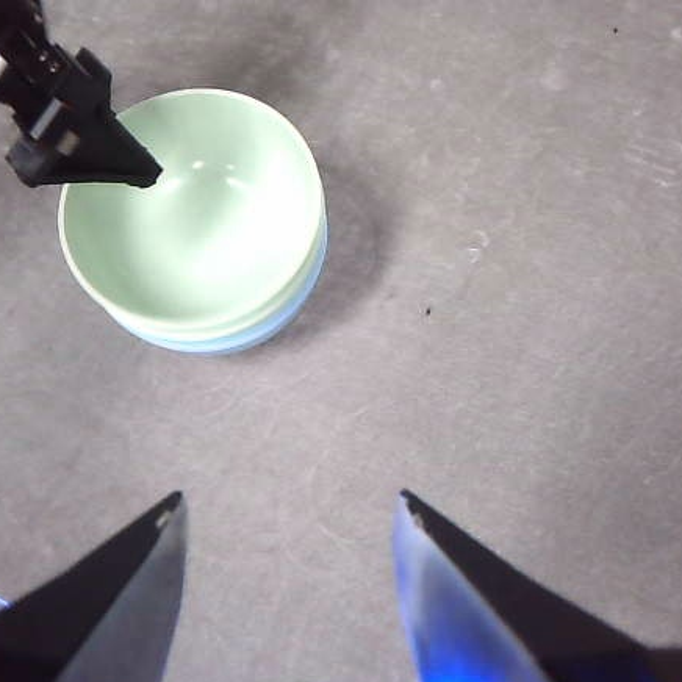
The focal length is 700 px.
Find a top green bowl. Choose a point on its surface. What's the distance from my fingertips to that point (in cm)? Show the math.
Where the fingertips would meet: at (291, 509), depth ≈ 13.4 cm
Top green bowl: at (191, 257), depth ≈ 43.0 cm
Ahead = object depth - fingertip depth = 43.0 - 13.4 = 29.6 cm
Right of the fingertips ≈ -6.1 cm
Down from the fingertips ≈ -9.7 cm
Straight-line distance = sqrt(ahead^2 + right^2 + down^2) = sqrt(29.6^2 + (-6.1)^2 + (-9.7)^2) = 31.7 cm
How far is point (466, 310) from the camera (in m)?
0.410
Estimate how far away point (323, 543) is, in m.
0.377
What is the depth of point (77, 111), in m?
0.333
